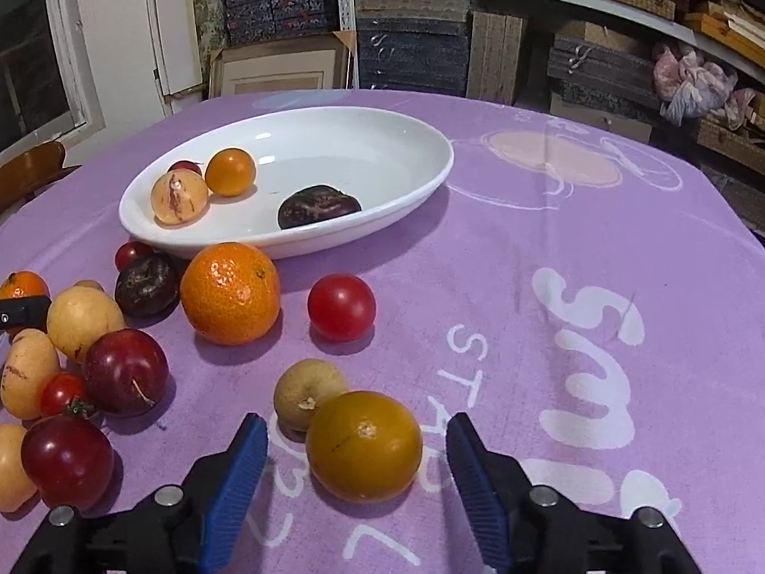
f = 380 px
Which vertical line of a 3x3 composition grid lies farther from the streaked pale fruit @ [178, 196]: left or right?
Right.
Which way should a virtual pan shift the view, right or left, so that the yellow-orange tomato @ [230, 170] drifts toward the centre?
Left.
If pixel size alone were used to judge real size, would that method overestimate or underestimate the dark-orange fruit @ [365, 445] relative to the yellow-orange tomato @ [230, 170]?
Overestimate.
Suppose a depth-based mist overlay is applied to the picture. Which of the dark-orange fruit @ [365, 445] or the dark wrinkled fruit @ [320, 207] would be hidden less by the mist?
The dark-orange fruit.
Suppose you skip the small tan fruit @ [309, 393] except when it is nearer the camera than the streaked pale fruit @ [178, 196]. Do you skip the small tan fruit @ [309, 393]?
No.
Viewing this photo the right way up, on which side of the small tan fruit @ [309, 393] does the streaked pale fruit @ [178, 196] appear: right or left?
Left.
